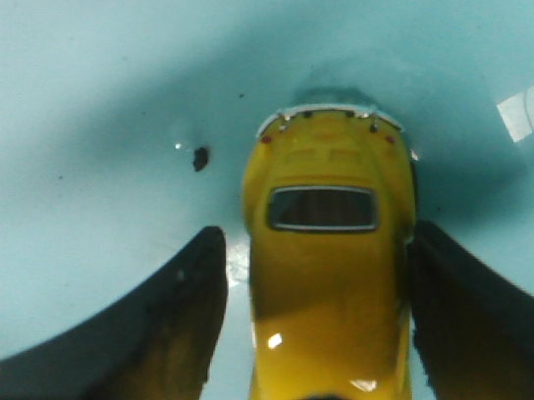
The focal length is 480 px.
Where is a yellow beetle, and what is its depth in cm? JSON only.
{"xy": [328, 193], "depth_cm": 10.8}
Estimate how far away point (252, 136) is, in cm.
13.9
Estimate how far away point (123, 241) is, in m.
0.145
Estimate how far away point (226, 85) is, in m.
0.136
